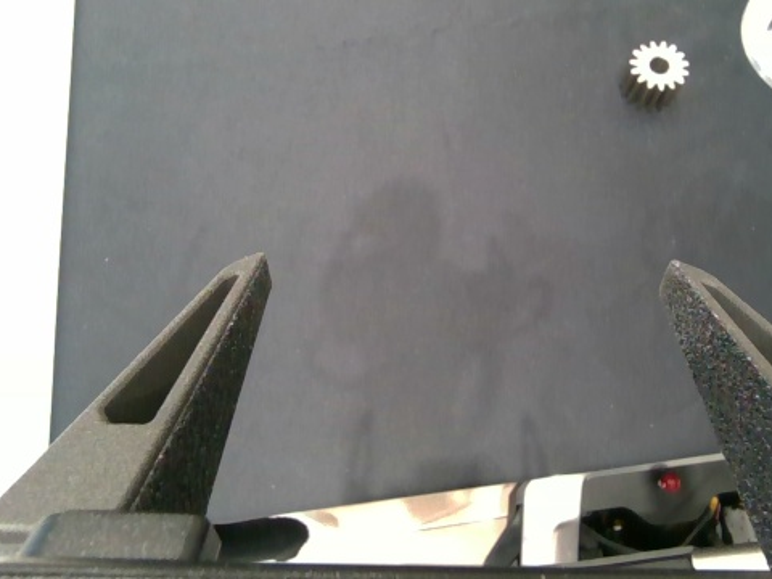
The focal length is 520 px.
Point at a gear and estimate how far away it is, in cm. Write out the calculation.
Position in the image: (657, 71)
Opposite edges: (629, 65), (682, 84)
Size in the image = sqrt((682 - 629)^2 + (84 - 65)^2) = 56 px
Physical size ≈ 4.0 cm
Distance = focal length * physical size / size in the image = 520 * 4.0 / 56 = 37.1 cm
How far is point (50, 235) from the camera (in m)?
0.384
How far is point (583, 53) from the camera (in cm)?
41.7
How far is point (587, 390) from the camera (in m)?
0.348
